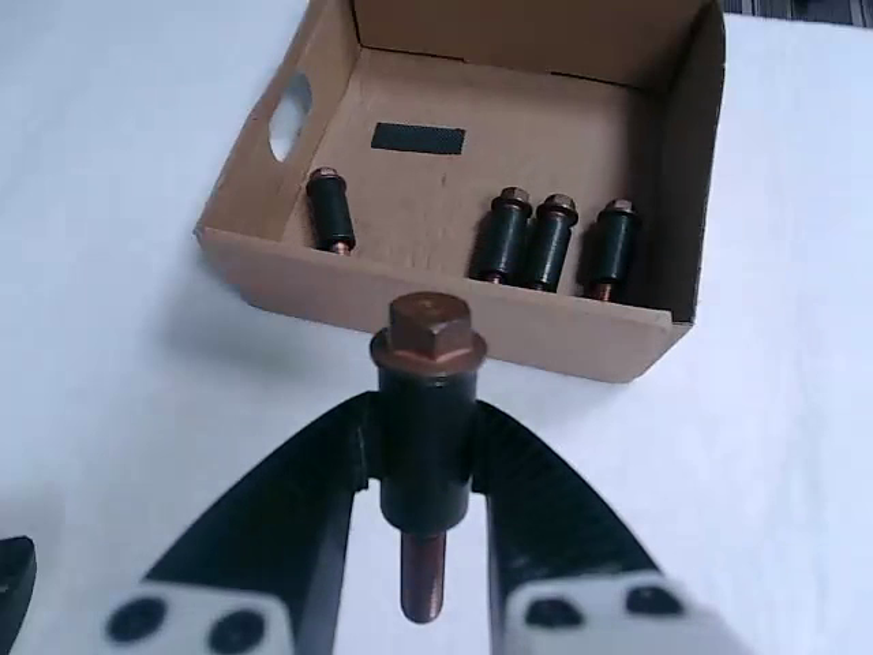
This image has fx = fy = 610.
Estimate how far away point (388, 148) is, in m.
0.329
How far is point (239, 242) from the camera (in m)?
0.232
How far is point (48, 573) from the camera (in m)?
0.250
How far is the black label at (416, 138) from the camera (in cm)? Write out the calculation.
Physical size ≈ 4.9 cm
Edges: (373, 135), (463, 143)
Size in pixels = sqrt((463 - 373)^2 + (143 - 135)^2) = 90 px
Distance from the camera = focal length * physical size / size in pixels = 610 * 4.9 / 90 = 33.2 cm
